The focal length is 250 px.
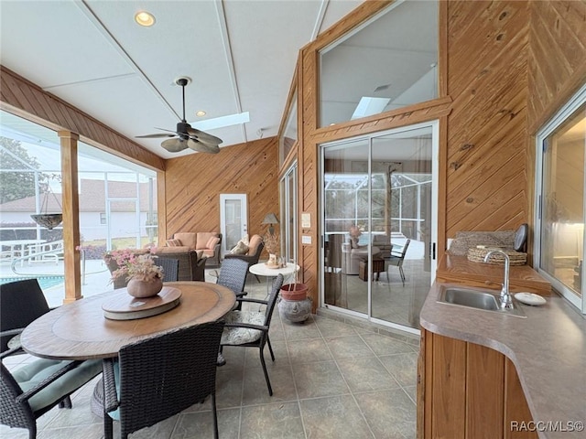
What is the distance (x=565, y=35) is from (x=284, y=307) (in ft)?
10.9

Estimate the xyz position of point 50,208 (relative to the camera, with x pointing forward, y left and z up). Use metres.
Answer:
(6.69, 6.44, 0.30)

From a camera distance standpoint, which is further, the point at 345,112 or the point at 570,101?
the point at 345,112

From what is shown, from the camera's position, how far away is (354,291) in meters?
3.46

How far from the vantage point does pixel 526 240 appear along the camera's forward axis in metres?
2.06

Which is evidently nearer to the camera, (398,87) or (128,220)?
(398,87)

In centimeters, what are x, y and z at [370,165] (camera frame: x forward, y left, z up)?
(310, -95, 66)

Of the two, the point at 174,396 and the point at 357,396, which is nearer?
the point at 174,396

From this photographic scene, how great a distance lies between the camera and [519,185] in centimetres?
223

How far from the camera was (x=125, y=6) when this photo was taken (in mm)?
2264

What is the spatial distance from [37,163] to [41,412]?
25.8ft

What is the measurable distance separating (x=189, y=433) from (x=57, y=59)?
3.87 metres

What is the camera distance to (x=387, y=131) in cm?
285

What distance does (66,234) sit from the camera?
3.88 m

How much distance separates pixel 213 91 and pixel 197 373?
3.95 meters

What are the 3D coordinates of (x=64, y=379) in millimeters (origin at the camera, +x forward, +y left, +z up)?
(1548, 1405, -983)

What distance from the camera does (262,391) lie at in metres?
2.05

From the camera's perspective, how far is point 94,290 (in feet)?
15.7

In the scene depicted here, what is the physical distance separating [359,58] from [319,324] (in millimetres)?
3441

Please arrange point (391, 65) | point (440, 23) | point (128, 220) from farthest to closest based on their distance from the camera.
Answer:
point (128, 220), point (391, 65), point (440, 23)

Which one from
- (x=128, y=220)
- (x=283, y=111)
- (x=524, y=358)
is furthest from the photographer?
(x=128, y=220)

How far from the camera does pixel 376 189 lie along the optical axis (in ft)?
10.1

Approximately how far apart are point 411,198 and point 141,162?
6.29 m
